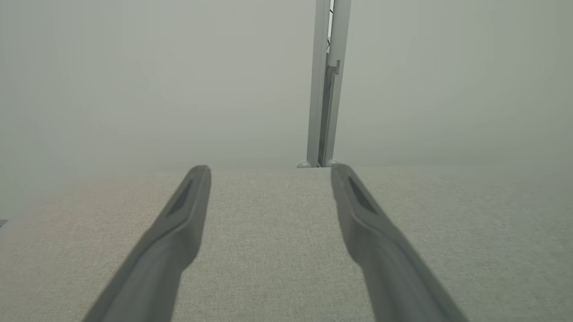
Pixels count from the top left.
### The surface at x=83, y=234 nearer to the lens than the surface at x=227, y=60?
yes

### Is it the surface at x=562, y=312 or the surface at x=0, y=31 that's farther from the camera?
surface at x=0, y=31

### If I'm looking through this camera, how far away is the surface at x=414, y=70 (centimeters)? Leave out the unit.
68.8

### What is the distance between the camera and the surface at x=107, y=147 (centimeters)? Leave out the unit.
71.0

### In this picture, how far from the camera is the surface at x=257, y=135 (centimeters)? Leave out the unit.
72.7

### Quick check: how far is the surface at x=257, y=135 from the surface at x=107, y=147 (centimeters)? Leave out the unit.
36.2

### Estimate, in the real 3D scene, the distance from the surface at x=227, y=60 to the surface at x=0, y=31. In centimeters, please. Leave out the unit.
46.7

